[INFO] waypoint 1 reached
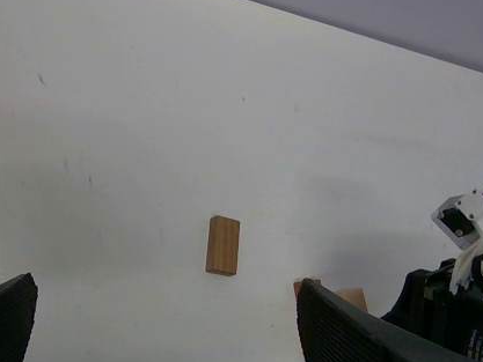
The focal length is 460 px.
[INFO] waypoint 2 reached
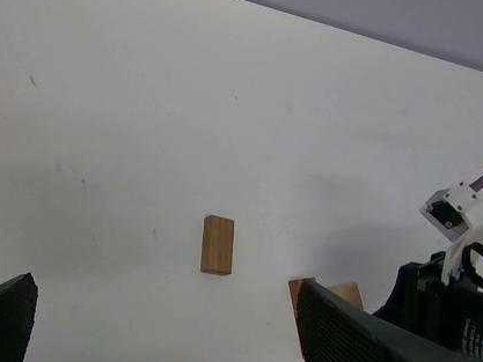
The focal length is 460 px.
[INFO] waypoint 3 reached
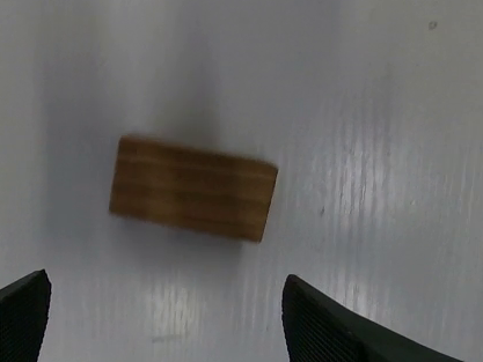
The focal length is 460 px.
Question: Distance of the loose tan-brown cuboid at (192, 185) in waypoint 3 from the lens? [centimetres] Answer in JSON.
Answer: {"value_cm": 16.8}

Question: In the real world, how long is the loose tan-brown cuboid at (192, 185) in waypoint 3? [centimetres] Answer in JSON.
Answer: {"value_cm": 5.9}

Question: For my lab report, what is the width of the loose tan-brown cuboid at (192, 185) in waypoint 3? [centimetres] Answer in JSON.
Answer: {"value_cm": 3.0}

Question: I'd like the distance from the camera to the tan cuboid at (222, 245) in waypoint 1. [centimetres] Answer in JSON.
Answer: {"value_cm": 47.9}

